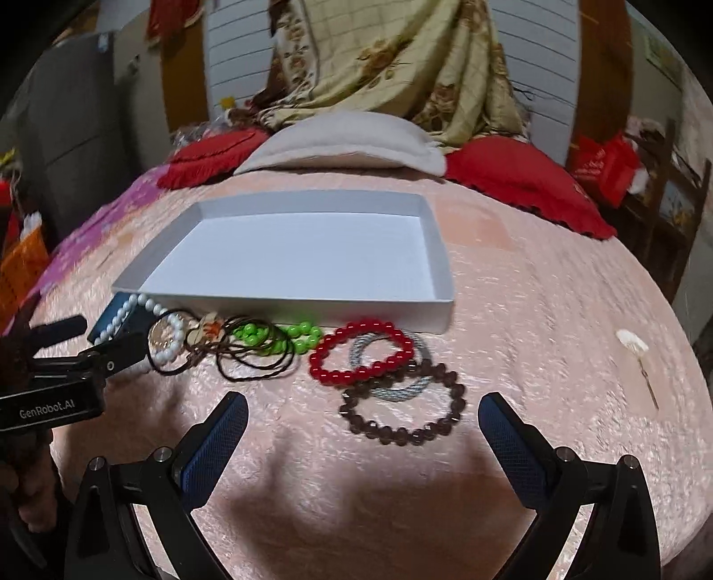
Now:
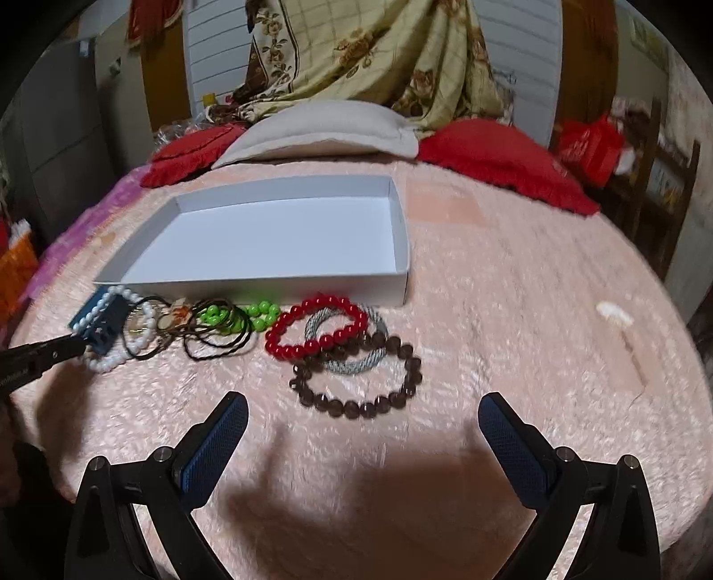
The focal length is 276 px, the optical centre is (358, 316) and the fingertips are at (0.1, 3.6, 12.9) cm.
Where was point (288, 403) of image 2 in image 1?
[336, 429]
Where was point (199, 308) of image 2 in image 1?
[234, 326]
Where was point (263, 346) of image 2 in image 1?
[306, 370]
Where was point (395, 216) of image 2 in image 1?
[431, 238]
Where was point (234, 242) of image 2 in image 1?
[264, 255]
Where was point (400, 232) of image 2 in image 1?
[439, 257]
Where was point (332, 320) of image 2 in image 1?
[376, 344]
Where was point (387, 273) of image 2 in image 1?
[432, 300]
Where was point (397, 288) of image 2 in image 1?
[440, 316]
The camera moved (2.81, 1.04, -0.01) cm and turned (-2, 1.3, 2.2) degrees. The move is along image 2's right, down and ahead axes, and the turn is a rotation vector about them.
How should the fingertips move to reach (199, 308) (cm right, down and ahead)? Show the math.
Match in image 1: (234, 326)
Lens distortion: too large to triangulate
Depth by eye ≈ 20.0 cm
Right of the camera ≈ -13.1 cm
Down from the camera ≈ -0.7 cm
Offset = (right, down, depth) − fingertips = (-13.1, -0.7, 20.0) − (0.1, 3.6, 12.9) = (-13.2, -4.3, 7.1) cm
Between the fingers? no
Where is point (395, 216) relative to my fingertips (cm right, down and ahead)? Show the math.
Match in image 1: (431, 238)
Lens distortion: small
Without the rotation = (431, 238) rotated by (2, -1.3, -2.2) degrees = (422, 225)
Parallax in x = 422 − 395 = 27 px
Pixels from centre = 422 − 358 = 64 px
Depth = (focal length × move right − pixels from centre × move ahead) / parallax = (276 × 2.81 − 64 × (-0.01)) / 27 = (775.56 − (-0.64)) / 27 = 776.2 / 27 = 28.7 cm
Right of the camera ≈ 4.1 cm
Down from the camera ≈ -11.1 cm
Offset = (right, down, depth) − fingertips = (4.1, -11.1, 28.7) − (0.1, 3.6, 12.9) = (4.0, -14.7, 15.8) cm
Between the fingers? no
